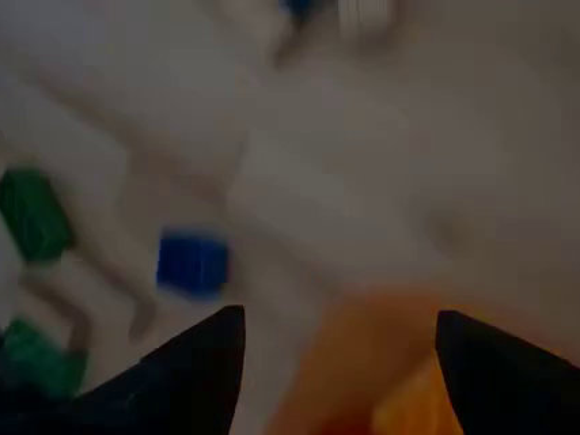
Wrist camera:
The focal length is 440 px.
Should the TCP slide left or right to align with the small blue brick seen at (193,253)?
Left.
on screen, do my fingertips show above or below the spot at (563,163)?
Below.
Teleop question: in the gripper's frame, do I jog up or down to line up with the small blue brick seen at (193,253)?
Down.
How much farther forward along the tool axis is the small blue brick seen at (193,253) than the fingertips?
5.0 in.
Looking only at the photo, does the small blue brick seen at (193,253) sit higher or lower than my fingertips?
Higher.
